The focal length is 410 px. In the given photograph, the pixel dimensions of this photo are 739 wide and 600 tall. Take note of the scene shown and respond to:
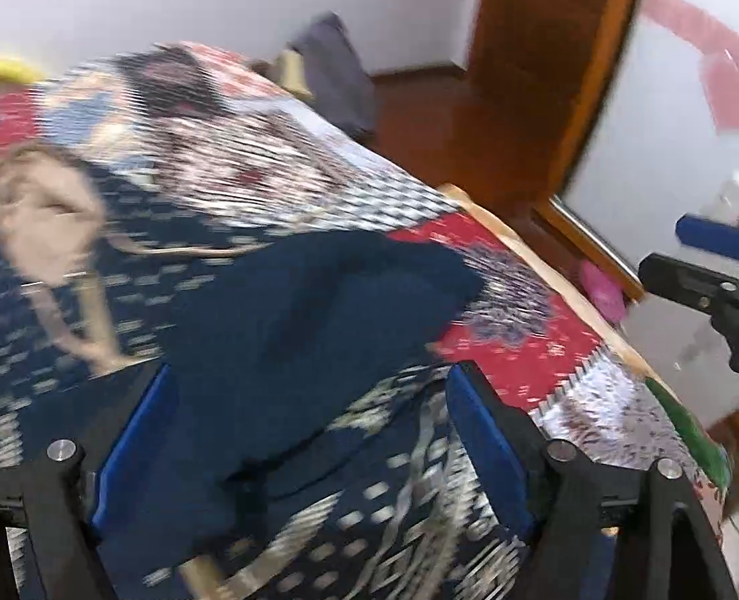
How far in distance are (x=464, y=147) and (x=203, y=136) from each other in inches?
50.01

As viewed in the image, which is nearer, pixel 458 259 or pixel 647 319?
pixel 458 259

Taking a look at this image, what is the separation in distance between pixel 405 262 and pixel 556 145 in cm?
167.1

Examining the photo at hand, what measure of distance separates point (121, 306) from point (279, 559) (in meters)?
0.19

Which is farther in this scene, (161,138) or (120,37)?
(120,37)

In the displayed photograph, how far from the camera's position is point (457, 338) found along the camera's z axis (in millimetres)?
307

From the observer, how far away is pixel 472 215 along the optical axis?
1.350 feet

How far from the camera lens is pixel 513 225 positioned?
1261 millimetres

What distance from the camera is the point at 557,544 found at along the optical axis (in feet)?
0.18

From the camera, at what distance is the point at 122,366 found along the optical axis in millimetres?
224

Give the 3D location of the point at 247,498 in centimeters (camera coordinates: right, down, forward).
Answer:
(-6.4, 11.3, 20.4)

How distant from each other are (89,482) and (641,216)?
50.23 inches

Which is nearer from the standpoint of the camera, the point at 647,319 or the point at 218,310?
the point at 218,310

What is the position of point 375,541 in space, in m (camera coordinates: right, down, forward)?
(0.008, 0.136, 0.202)

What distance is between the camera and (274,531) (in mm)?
197

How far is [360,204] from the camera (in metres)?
0.41

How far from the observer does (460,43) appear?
185.6 centimetres

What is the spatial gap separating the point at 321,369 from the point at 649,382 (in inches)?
11.74

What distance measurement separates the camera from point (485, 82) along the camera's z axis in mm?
1842

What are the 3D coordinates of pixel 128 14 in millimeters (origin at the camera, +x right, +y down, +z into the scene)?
(-704, -858, 860)

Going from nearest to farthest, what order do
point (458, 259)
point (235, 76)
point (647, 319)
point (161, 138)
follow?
point (458, 259) → point (161, 138) → point (235, 76) → point (647, 319)

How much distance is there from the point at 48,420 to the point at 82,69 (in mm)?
577

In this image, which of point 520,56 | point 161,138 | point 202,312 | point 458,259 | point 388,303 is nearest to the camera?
point 202,312
